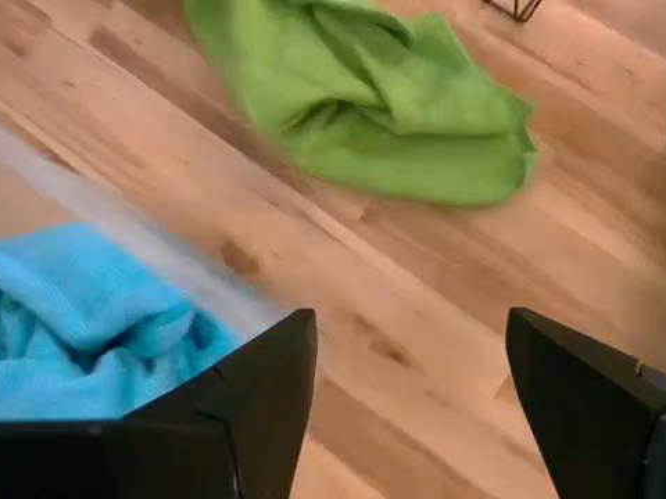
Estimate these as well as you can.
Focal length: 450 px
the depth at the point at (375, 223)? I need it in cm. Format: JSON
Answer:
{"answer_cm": 32.2}
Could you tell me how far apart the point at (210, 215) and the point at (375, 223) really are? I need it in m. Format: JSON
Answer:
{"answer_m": 0.130}
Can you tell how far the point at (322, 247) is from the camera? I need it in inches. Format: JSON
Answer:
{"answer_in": 13.0}
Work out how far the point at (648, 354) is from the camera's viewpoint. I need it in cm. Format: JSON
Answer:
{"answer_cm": 26.8}
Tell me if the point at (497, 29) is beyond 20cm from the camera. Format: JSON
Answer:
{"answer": true}
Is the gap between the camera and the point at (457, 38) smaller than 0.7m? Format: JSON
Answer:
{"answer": true}
